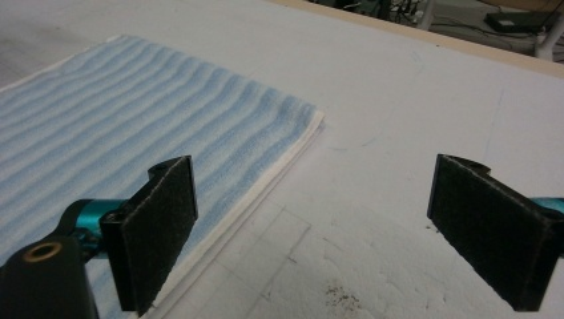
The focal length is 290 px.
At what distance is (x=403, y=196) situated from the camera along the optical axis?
0.18 meters

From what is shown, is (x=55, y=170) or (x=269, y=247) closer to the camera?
(x=269, y=247)

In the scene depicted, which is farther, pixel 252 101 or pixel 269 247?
pixel 252 101

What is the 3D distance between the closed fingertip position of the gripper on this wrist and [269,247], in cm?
6.8

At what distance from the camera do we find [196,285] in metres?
0.15

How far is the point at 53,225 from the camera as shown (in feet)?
0.57

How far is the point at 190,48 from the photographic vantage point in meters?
0.32

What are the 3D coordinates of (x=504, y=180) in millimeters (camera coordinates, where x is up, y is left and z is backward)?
(-14, -148, -190)

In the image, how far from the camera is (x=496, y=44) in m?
1.56

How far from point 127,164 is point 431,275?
205 millimetres

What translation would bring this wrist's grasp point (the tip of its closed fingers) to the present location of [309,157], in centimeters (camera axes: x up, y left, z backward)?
(0.8, -1.1, -9.4)

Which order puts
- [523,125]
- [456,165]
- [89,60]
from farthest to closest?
1. [89,60]
2. [523,125]
3. [456,165]

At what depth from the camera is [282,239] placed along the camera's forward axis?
0.543 ft

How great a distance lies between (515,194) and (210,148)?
18.2 centimetres

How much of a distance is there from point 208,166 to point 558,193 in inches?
8.96

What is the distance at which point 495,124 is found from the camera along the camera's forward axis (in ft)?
0.74

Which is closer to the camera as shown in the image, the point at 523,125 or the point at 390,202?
the point at 390,202

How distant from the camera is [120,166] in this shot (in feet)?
0.67

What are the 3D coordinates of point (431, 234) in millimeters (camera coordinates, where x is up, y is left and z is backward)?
(-43, -86, -165)

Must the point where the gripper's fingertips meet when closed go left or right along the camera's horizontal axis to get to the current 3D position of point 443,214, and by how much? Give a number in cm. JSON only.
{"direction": "right", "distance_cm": 4.2}

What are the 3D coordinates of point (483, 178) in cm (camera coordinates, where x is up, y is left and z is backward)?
(-0.5, -5.3, -7.6)

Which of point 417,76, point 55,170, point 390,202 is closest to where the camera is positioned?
point 390,202

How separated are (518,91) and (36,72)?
0.46m

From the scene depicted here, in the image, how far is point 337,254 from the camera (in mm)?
159

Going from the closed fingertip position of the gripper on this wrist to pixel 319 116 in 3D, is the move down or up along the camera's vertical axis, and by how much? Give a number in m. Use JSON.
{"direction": "up", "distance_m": 0.041}

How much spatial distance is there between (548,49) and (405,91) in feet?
5.53

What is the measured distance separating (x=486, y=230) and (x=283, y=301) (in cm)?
10.1
